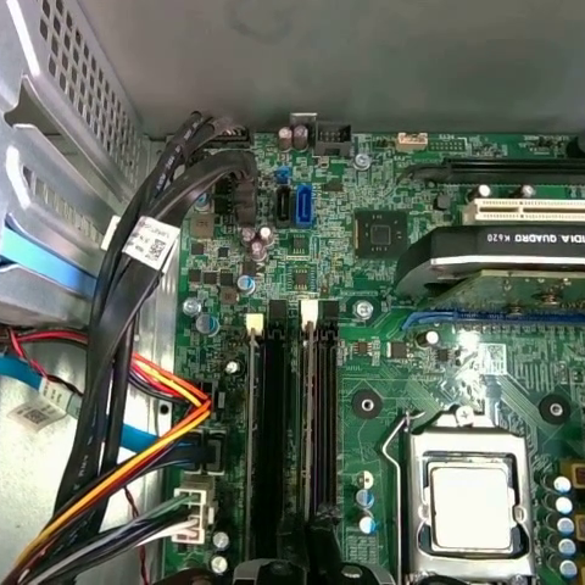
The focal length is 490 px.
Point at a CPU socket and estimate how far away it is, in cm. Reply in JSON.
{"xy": [469, 524], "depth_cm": 18.2}
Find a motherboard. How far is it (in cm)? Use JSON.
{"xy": [411, 341], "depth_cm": 19.9}
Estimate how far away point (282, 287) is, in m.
0.20
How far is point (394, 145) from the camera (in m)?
0.21
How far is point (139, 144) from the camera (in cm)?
21.7
